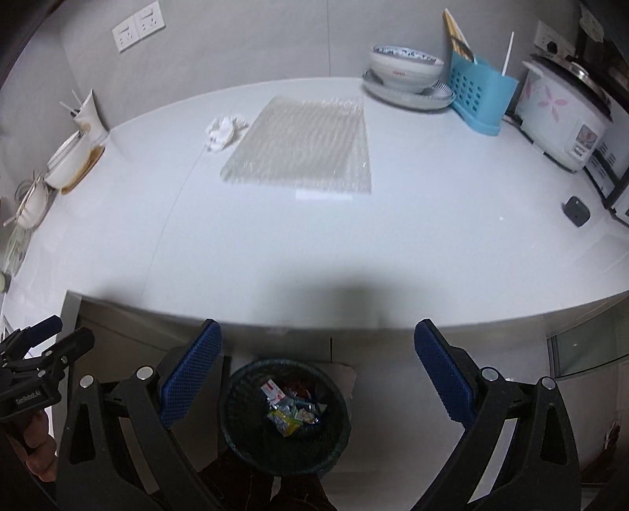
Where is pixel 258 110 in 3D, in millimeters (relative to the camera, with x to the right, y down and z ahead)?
(-115, -272, 383)

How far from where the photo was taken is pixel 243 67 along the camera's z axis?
424mm

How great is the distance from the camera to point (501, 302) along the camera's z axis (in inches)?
7.52

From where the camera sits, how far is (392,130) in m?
0.328

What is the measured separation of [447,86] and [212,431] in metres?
1.266

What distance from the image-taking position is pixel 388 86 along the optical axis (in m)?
0.373

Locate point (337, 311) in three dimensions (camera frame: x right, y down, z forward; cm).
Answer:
(1.5, 4.6, 20.0)

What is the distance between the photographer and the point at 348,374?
0.720m

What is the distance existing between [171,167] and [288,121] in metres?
0.201

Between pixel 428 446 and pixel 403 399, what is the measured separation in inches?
10.49

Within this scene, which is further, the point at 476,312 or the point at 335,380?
the point at 335,380

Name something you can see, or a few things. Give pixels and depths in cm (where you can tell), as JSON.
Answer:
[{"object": "rice cooker", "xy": [562, 118]}, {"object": "crumpled white tissue", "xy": [224, 128], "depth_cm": 30.8}, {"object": "white counter", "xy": [433, 236], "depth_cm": 23.1}, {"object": "dark green mesh bin", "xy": [244, 413]}, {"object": "blue utensil holder", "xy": [480, 94], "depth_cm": 28.6}]

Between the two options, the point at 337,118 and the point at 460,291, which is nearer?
the point at 460,291

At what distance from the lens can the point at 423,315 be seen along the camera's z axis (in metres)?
0.193

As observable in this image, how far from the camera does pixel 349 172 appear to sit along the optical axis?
0.278 metres

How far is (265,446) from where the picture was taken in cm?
44.4

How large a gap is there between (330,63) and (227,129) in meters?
0.316

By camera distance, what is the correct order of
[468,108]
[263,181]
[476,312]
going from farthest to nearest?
[468,108] > [263,181] > [476,312]
